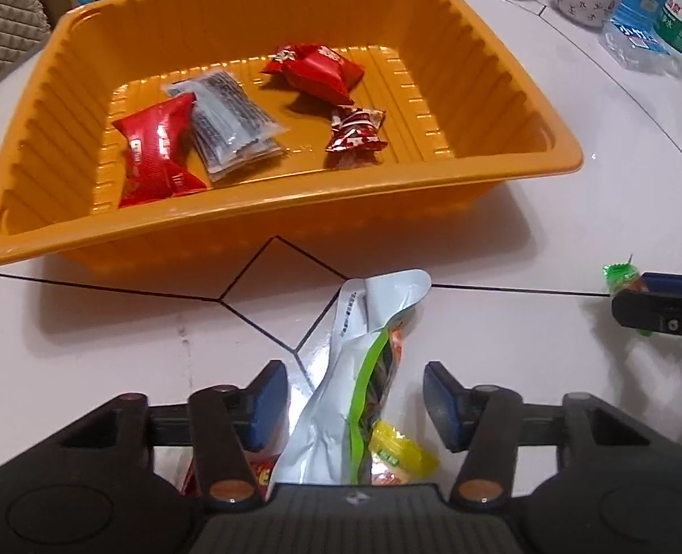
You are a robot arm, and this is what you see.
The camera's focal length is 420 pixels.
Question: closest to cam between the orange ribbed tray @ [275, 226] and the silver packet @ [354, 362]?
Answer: the silver packet

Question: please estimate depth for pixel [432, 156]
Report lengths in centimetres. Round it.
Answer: 24 centimetres

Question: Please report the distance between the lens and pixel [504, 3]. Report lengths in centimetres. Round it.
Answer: 37 centimetres

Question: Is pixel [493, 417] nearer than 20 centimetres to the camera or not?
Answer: yes

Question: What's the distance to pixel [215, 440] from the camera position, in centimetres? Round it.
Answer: 8 centimetres

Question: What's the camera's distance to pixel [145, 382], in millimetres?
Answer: 177 millimetres

